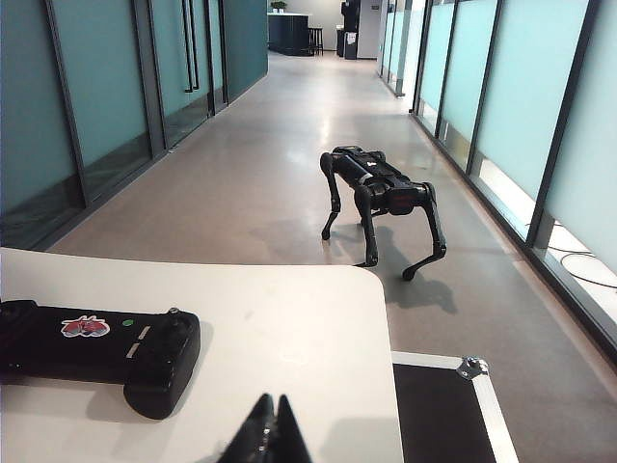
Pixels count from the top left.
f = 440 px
**Question:** From where this photo was taken, how far away is the point at (599, 43)?
**Answer:** Estimated at 5.4 feet.

**Question:** From where this photo was taken, how far away is the point at (31, 86)?
**Answer:** Estimated at 6.2 feet.

**Question:** From where this photo was taken, how far away is the point at (243, 44)?
**Answer:** Estimated at 18.2 feet.

**Question:** From where this photo was taken, how far away is the point at (455, 245)?
**Answer:** Estimated at 7.3 feet.

**Question:** From where this photo was taken, how far away is the point at (592, 437)?
**Answer:** Estimated at 3.9 feet.

